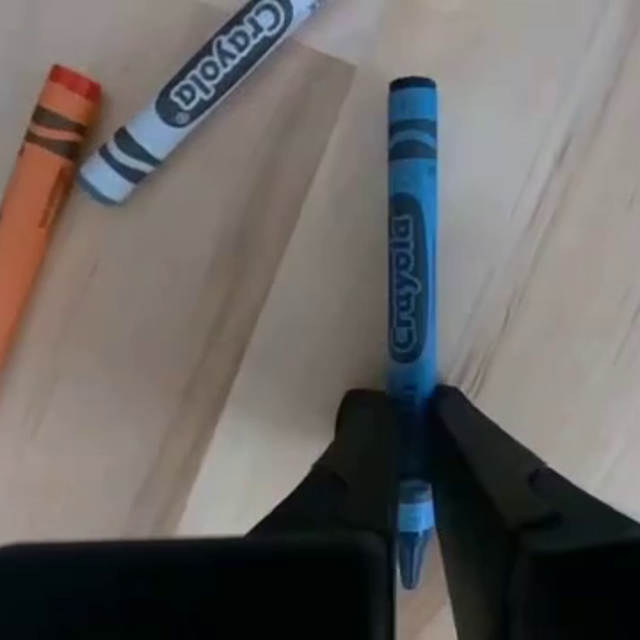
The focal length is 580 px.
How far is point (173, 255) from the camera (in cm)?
9.4
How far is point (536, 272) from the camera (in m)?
0.093
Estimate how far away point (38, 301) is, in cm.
9.6
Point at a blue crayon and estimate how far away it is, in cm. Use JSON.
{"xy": [415, 100], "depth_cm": 8.6}
